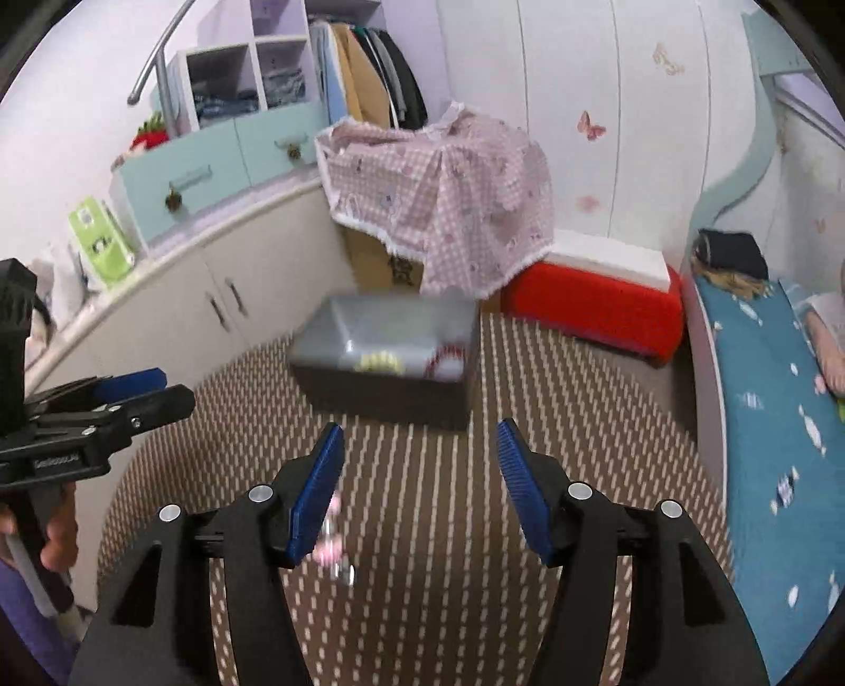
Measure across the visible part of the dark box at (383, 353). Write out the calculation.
Physical span ≈ 11.2 cm
Edges: (376, 418), (391, 292)
Span in pixels = √((391 − 376)² + (418 − 292)²) = 127 px
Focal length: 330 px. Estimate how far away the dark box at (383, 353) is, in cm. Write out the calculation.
Distance = focal length × physical span ÷ span in pixels = 330 × 11.2 ÷ 127 = 29.1 cm
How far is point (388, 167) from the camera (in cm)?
77.8
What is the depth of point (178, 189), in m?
0.624
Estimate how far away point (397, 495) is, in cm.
21.6
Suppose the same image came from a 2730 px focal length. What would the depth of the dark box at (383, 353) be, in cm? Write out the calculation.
Distance = focal length × physical span ÷ span in pixels = 2730 × 11.2 ÷ 127 = 240.8 cm
